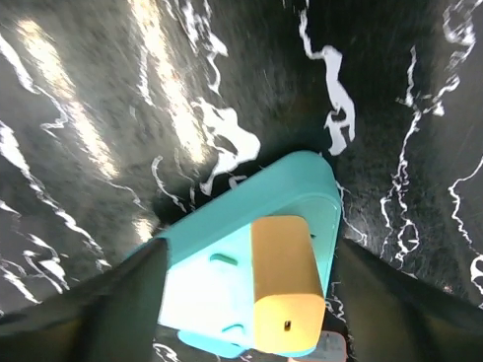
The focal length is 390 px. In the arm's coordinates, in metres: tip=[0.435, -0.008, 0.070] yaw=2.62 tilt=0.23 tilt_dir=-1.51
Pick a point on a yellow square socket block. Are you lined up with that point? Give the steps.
Yellow square socket block: at (289, 307)
Spot straight below the gripper: (260, 203)
Error right in the image ≈ 0.016 m
Error up in the image ≈ -0.013 m
Image right, in the arm's axes = (cos(yaw), sin(yaw)) = (cos(2.62), sin(2.62)) = (-0.867, 0.498)
Image up, in the arm's axes = (-sin(yaw), cos(yaw)) = (-0.498, -0.867)
Move = error right · image right + error up · image up = 0.016 · (-0.867, 0.498) + (-0.013) · (-0.498, -0.867) = (-0.007, 0.019) m
Target = tip + move = (0.435, -0.008) + (-0.007, 0.019) = (0.428, 0.011) m
Length of the move = √((-0.007)² + 0.019²) = 0.02025 m
Lined up (within 0.02 m)? 0.02025 ≥ 0.02, so no
